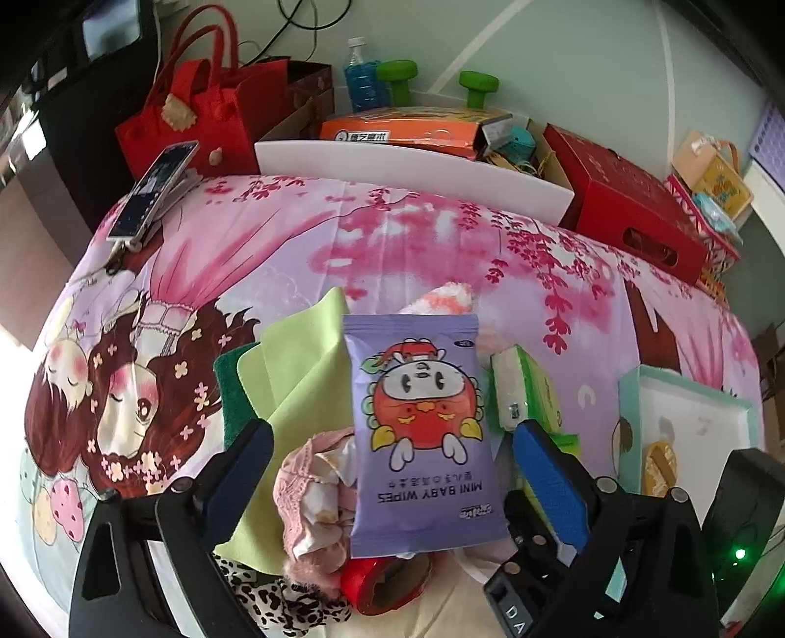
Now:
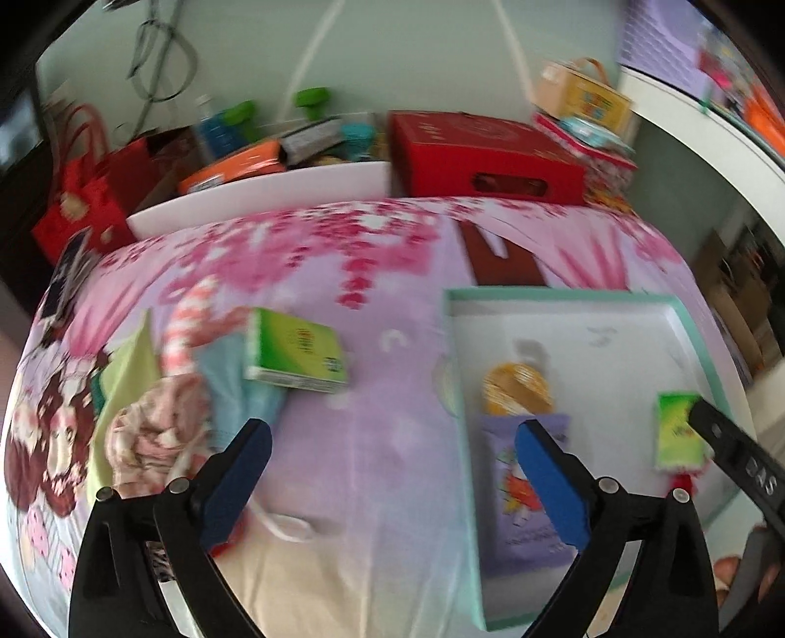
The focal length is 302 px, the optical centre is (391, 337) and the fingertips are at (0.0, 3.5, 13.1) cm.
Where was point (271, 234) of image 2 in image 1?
[459, 229]
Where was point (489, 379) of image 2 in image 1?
[651, 452]
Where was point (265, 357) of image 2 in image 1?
[532, 410]
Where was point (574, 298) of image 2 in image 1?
[700, 390]
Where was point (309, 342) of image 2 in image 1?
[549, 394]
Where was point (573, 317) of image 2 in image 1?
[693, 405]
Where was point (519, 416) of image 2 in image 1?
[661, 487]
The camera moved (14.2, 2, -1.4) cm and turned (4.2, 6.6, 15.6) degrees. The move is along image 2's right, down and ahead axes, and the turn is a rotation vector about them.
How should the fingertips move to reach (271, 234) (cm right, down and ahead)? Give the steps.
Match in image 1: (459, 229)
Lens distortion: too large to triangulate
Depth ≈ 30.7 cm
Right of the camera ≈ -13.5 cm
Down from the camera ≈ -11.6 cm
Offset = (right, down, depth) − fingertips = (-13.5, -11.6, 30.7) − (0.0, 3.5, 13.1) = (-13.5, -15.1, 17.6) cm
Between the fingers? no
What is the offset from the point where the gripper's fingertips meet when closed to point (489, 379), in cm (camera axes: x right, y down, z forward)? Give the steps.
Match in image 1: (651, 452)
Lens distortion: too large to triangulate
Depth ≈ 19.4 cm
Right of the camera ≈ 6.6 cm
Down from the camera ≈ 2.8 cm
Offset = (right, down, depth) − fingertips = (6.6, 2.8, 19.4) − (0.0, 3.5, 13.1) = (6.6, -0.7, 6.3) cm
Between the fingers? no
